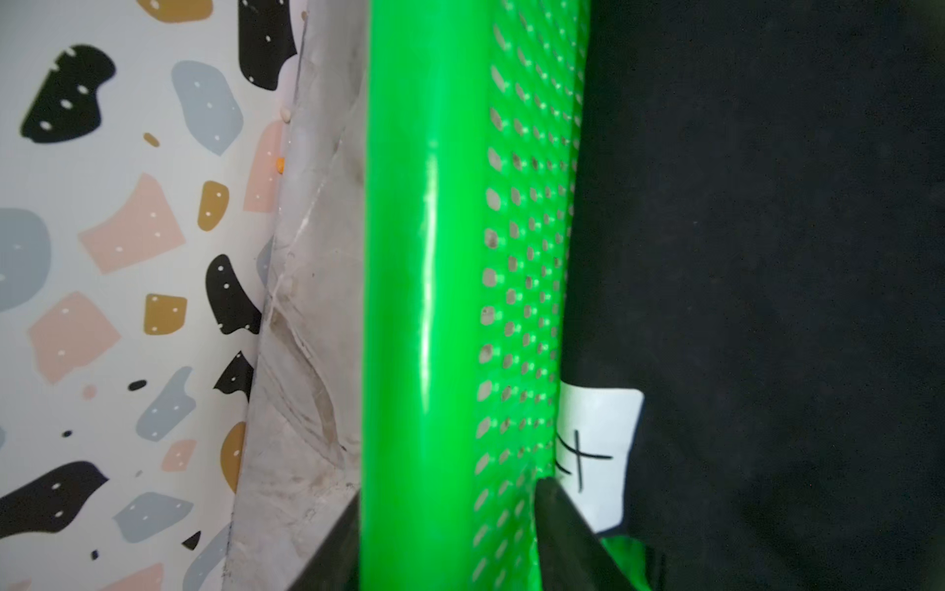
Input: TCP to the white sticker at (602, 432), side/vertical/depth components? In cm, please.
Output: right 4.0, then up 1.2, then forward 0.9
